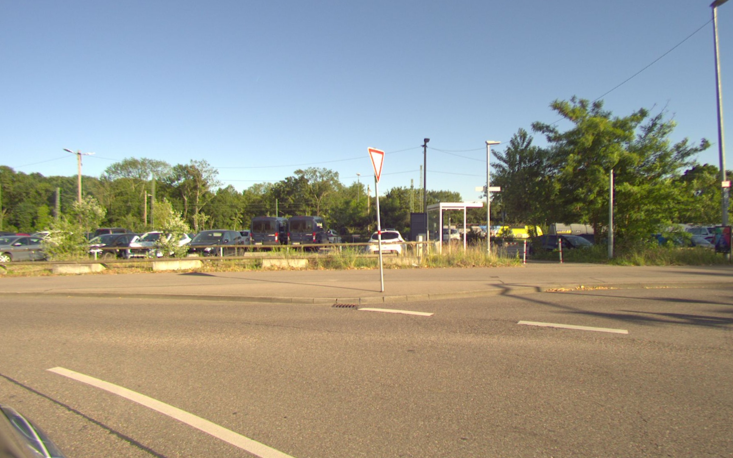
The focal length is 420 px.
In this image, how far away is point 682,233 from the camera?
15.8 meters

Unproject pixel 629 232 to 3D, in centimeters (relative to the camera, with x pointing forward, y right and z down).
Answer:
(1701, 1070, 14)

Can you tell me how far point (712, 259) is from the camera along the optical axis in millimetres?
14034

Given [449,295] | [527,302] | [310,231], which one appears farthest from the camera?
[310,231]

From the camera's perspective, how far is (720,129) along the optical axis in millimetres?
14105

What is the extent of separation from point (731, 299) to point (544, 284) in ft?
11.8

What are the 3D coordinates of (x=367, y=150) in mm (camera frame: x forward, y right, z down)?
(9112, 15, -1640)

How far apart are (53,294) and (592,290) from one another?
13.8 meters

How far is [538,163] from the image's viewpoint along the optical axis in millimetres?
19454

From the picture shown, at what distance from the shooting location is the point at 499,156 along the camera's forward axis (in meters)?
20.5

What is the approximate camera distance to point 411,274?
43.5 feet

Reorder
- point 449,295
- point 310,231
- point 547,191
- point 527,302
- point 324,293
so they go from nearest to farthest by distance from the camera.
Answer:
1. point 527,302
2. point 449,295
3. point 324,293
4. point 547,191
5. point 310,231

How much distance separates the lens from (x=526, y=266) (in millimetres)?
15753

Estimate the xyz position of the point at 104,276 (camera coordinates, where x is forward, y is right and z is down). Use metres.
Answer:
(15.58, -9.53, 1.69)

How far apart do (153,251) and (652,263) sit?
20369 millimetres

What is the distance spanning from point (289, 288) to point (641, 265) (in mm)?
11665

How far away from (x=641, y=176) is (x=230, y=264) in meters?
17.0

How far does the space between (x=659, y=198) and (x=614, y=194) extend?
7.85ft

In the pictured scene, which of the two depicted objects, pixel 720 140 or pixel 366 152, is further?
pixel 720 140

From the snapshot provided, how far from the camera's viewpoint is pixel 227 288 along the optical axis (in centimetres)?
1137

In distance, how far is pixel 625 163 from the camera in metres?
17.3

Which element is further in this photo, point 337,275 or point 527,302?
point 337,275

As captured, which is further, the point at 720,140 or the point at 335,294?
the point at 720,140
